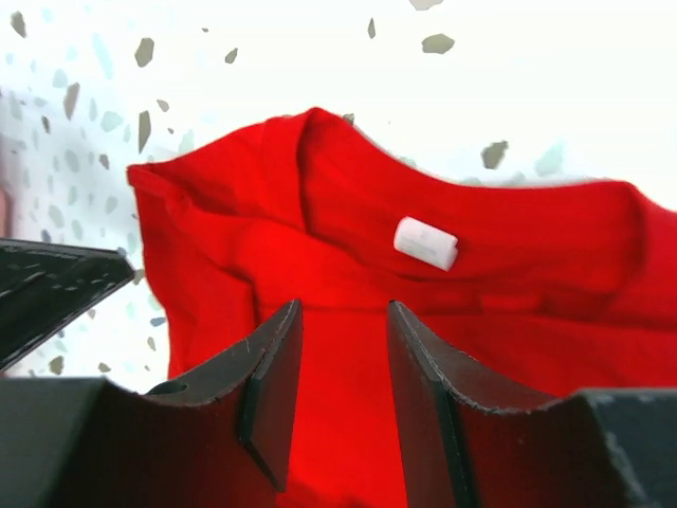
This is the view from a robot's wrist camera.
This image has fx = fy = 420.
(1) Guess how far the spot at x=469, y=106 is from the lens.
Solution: About 172 mm.
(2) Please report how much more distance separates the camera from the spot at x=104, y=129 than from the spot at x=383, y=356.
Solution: It's 69 mm deeper.
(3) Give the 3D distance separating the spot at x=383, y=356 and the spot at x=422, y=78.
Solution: The distance is about 129 mm.
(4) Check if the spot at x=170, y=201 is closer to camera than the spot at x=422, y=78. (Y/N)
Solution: N
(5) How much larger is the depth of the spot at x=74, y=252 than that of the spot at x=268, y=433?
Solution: Looks like 97 mm.
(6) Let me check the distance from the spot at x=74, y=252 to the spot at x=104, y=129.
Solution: Around 130 mm, point to point.
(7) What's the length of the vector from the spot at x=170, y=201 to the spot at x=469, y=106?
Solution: My estimate is 157 mm.
